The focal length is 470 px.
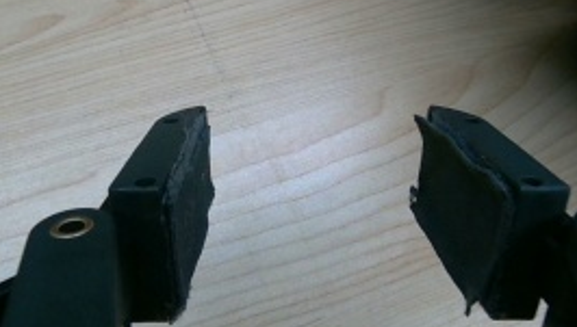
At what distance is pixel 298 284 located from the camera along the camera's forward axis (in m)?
0.174

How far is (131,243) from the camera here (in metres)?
0.080

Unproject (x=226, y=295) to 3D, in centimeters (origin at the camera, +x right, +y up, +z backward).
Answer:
(-2.2, -4.7, -16.9)

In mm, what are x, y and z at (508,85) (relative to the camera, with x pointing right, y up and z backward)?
(109, 39, -233)

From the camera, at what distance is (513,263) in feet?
0.270

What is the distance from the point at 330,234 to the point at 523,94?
125 millimetres

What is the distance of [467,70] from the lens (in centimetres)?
23.5

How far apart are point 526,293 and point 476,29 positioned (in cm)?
20.0

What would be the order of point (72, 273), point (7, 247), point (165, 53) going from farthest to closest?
1. point (165, 53)
2. point (7, 247)
3. point (72, 273)

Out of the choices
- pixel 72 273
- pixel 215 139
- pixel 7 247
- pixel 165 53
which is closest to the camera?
pixel 72 273

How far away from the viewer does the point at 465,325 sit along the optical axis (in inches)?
6.73

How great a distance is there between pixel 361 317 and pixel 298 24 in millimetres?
147

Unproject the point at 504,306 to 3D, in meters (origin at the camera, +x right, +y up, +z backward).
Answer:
(0.039, -0.026, -0.086)

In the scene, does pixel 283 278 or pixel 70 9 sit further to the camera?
pixel 70 9

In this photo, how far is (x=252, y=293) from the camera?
170 millimetres

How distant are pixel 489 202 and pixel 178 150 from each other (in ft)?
0.190

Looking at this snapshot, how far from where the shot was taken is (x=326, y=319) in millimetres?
168

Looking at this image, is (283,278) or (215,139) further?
(215,139)

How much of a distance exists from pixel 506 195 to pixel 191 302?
0.121 m

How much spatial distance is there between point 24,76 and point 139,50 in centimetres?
5.2

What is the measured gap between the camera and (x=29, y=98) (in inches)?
8.06

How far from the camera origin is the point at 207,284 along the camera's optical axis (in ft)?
0.560

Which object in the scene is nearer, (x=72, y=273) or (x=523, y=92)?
(x=72, y=273)
